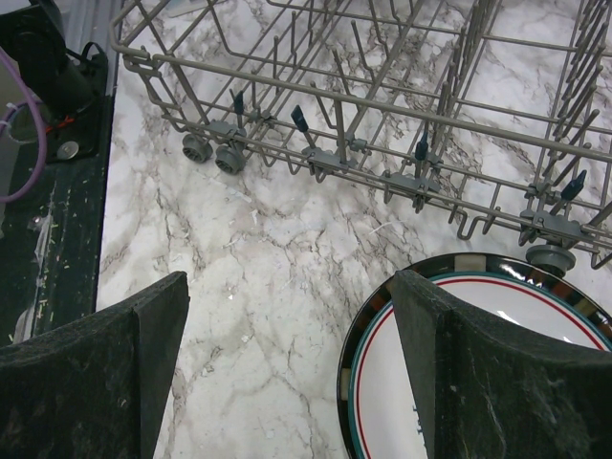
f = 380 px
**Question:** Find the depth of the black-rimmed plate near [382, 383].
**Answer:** Depth: 0.284 m.

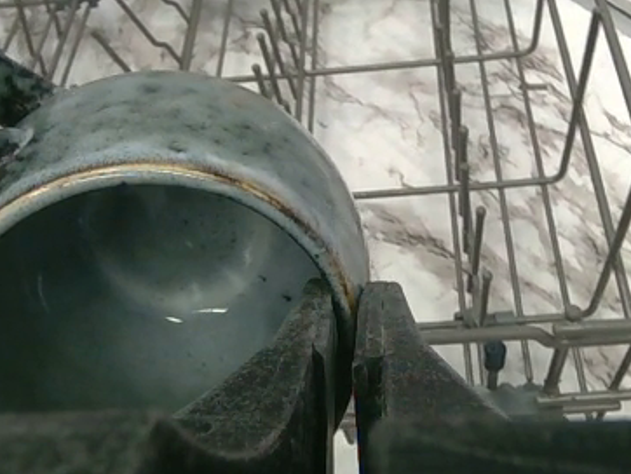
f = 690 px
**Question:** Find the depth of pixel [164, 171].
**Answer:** Depth: 0.123 m.

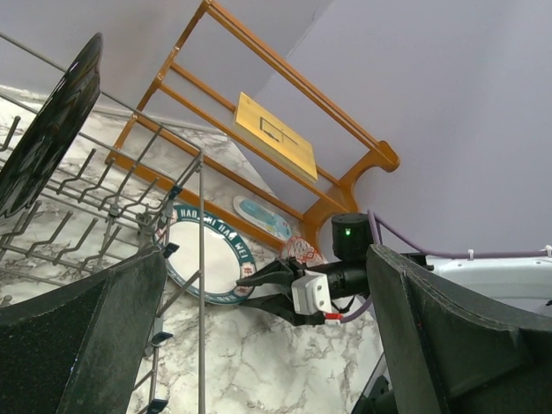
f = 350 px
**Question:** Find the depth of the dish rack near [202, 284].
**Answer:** Depth: 0.321 m.

